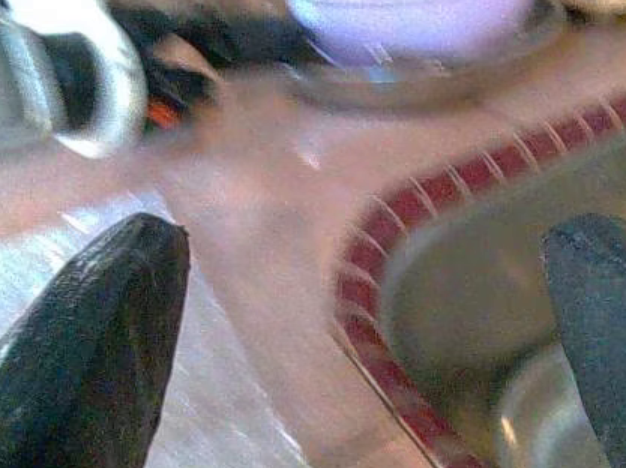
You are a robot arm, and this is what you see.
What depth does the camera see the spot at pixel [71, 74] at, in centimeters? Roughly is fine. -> 24 centimeters
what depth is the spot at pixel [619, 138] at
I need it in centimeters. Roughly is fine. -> 29 centimeters
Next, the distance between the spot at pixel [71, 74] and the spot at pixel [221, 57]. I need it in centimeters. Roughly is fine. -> 8 centimeters
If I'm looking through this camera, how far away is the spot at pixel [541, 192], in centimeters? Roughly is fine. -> 28 centimeters
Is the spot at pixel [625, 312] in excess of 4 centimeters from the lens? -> Yes
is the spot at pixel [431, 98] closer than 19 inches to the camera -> Yes
